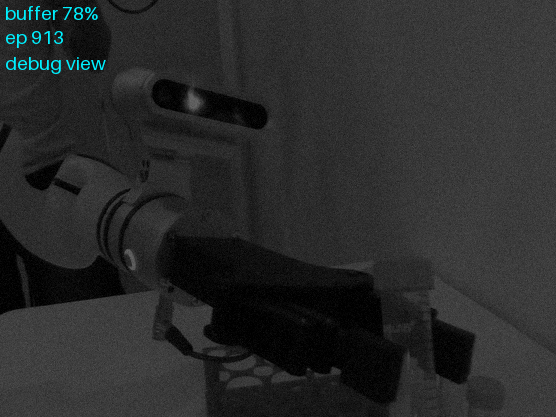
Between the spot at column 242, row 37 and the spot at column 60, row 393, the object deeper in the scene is the spot at column 242, row 37.
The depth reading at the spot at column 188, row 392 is 48.8 cm.
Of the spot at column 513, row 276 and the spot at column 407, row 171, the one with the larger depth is the spot at column 407, row 171.
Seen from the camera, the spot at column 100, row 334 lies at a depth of 59.1 cm.
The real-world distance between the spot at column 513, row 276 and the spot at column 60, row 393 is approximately 49.3 cm.
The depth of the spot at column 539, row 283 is 57.5 cm.
